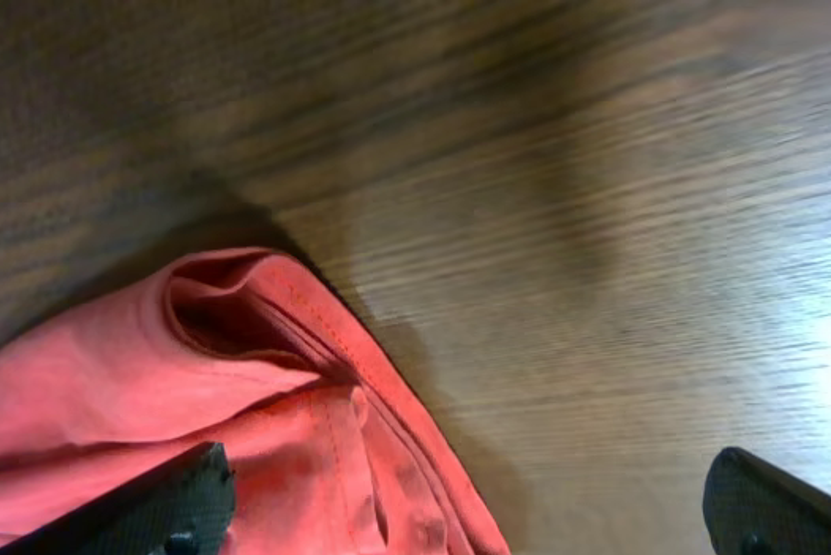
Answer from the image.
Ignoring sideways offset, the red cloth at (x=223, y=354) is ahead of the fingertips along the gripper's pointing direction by 4.5 centimetres.
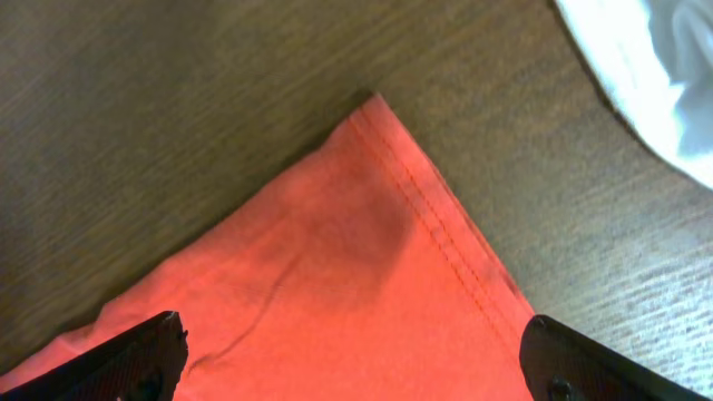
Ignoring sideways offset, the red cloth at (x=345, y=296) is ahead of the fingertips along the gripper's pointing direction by 5.4 centimetres.
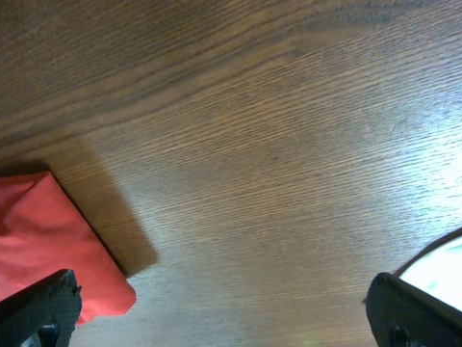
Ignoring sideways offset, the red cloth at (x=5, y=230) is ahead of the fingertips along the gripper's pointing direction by 10.7 centimetres.
